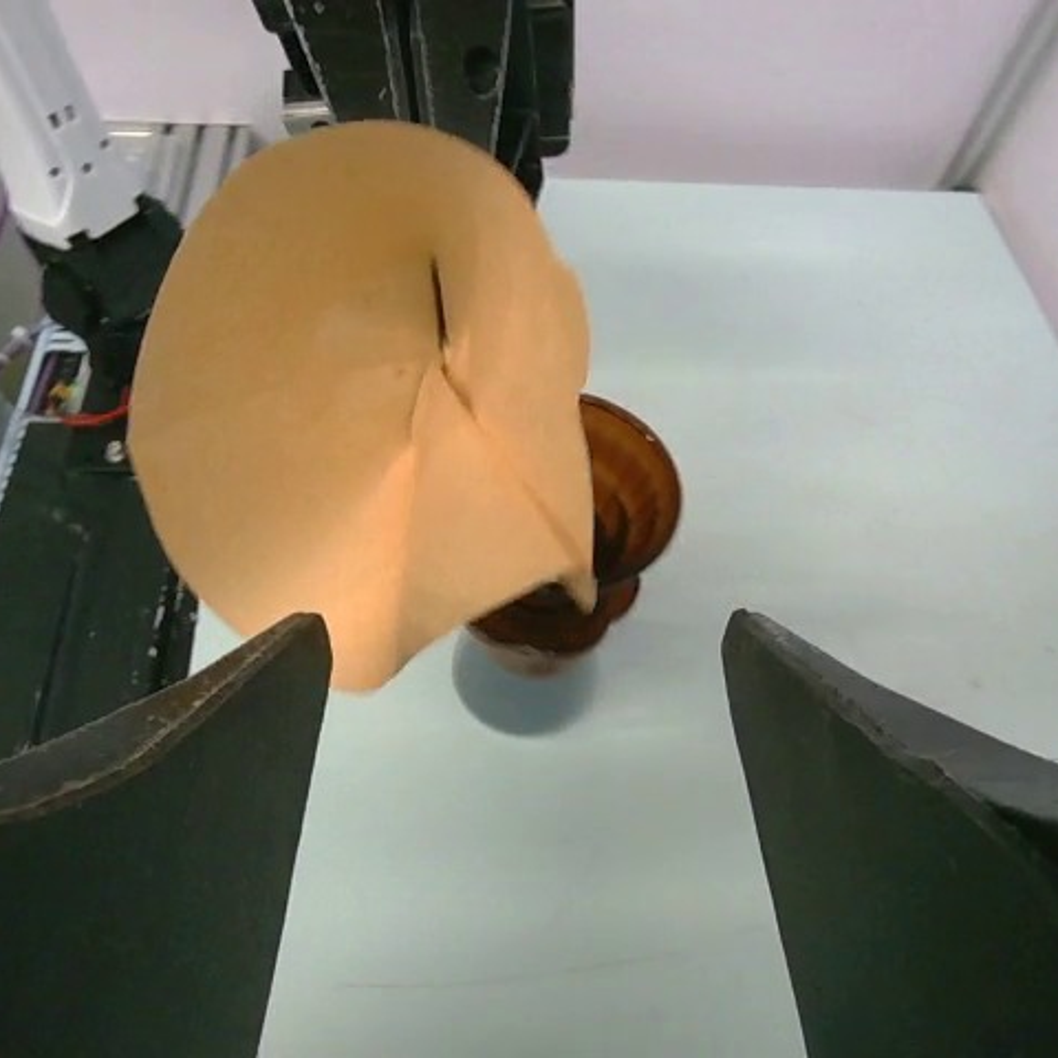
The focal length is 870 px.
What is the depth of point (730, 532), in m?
0.612
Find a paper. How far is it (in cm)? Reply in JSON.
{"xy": [358, 441], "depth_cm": 19.4}
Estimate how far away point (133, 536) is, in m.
0.569
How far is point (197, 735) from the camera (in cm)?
9.4
